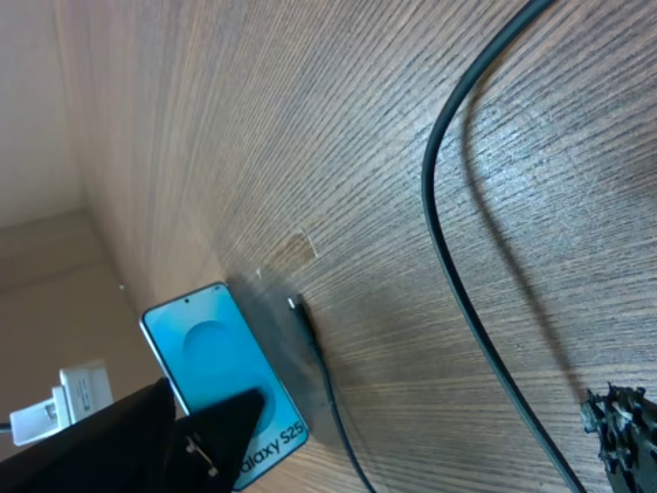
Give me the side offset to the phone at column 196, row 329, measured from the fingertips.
Left 0.146 m.
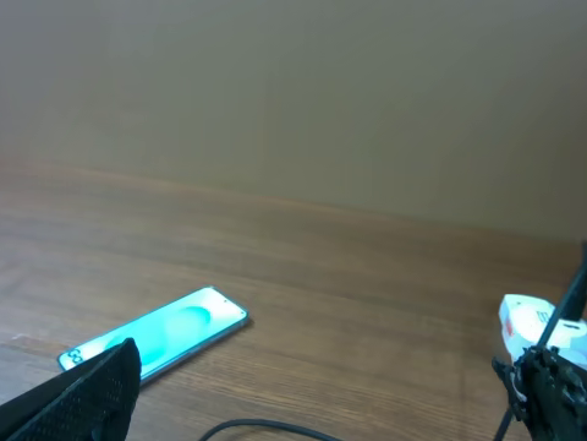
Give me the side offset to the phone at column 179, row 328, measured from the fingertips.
Left 0.136 m.
